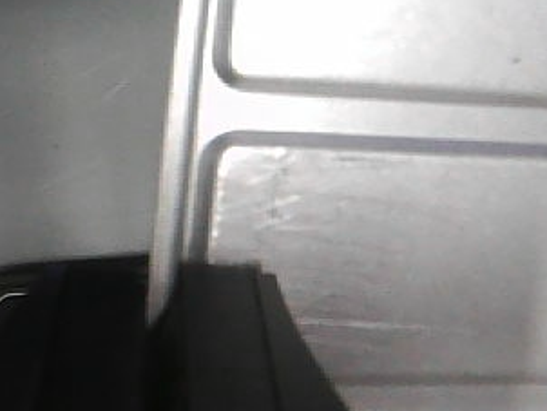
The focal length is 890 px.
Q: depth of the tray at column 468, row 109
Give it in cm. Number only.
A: 14.1
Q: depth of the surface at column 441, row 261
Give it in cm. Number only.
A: 14.9
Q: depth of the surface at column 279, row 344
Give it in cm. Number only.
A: 10.1
